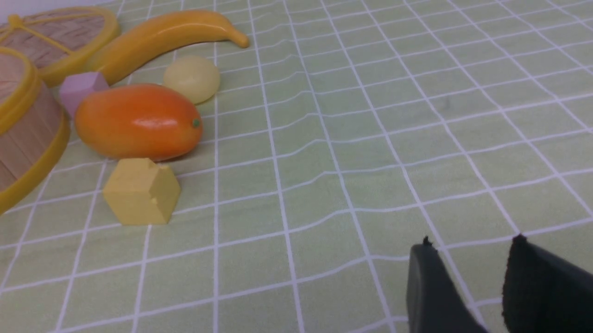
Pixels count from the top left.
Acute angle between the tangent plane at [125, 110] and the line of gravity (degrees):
66°
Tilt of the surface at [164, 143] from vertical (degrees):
11°
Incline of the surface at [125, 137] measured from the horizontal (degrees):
70°
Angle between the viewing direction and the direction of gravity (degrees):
48°
